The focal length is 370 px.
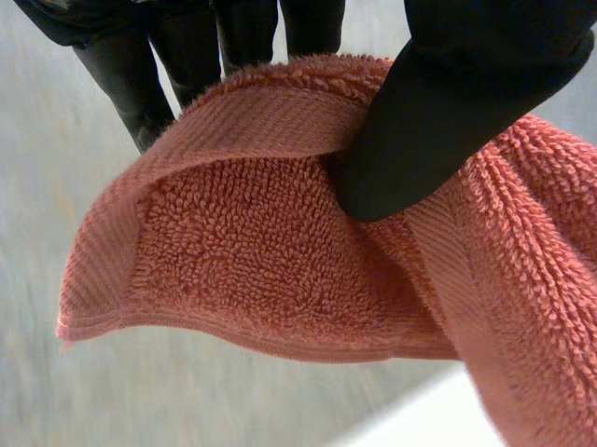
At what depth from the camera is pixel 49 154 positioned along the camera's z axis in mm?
646

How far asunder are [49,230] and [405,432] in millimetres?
675

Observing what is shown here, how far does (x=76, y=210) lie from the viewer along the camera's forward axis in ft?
2.094

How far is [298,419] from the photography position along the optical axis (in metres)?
0.646

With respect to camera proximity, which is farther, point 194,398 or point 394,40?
point 394,40

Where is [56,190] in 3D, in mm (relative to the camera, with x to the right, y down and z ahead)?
(-426, -64, 637)

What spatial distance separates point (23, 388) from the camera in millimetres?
575

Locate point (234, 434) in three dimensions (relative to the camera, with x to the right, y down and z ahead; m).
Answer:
(-0.111, 0.356, 0.621)

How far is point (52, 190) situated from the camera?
63.6 cm

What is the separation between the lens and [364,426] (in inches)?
25.67

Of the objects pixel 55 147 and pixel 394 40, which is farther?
pixel 394 40

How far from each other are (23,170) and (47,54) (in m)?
0.228

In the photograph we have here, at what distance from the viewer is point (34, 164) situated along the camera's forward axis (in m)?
0.638

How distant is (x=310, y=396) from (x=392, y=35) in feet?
2.577

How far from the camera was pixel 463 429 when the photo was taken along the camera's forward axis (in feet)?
1.661

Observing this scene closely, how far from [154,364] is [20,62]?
0.599 m

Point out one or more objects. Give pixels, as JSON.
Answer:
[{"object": "towel", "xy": [260, 250]}]
